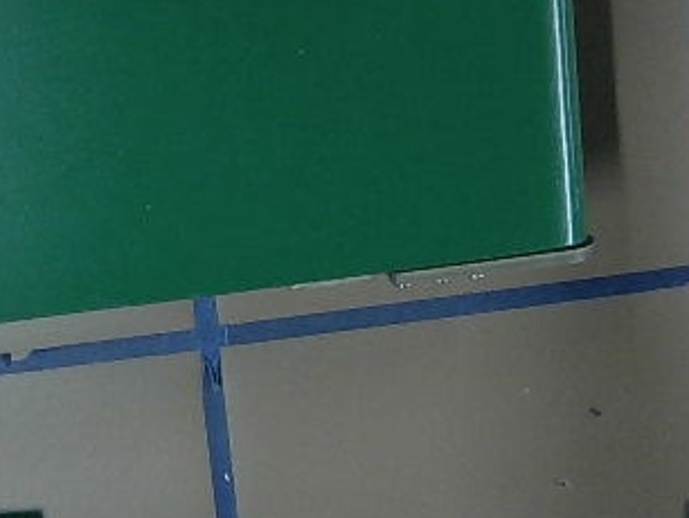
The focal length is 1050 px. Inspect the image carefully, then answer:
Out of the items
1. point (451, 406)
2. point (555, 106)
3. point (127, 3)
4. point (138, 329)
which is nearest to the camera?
point (127, 3)

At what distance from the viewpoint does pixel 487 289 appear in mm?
486

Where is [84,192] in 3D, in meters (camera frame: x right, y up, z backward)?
(-0.095, 0.024, -0.377)

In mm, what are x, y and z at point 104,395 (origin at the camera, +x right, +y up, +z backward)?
(-108, -61, -475)

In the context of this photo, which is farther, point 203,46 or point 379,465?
point 379,465

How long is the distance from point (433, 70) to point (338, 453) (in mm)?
201

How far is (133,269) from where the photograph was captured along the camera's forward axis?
0.387 meters

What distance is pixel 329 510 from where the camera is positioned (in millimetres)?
508

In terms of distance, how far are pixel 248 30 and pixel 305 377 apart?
0.589 feet

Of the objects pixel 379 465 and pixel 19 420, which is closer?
pixel 19 420

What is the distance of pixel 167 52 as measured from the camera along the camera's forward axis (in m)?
0.368

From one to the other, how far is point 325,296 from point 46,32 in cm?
17.8

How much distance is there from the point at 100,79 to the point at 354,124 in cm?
9.4

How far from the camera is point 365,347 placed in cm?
48.6

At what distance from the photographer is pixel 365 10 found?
0.373m

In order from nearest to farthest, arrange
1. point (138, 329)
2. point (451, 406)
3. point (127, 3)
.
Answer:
point (127, 3), point (138, 329), point (451, 406)

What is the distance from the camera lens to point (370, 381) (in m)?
0.491

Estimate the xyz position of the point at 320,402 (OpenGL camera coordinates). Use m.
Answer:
(-0.011, -0.065, -0.491)

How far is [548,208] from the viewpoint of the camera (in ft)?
1.323

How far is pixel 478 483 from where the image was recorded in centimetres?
51.4

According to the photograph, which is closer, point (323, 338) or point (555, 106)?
point (555, 106)

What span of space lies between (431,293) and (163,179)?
0.502ft

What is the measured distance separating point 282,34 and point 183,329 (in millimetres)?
158
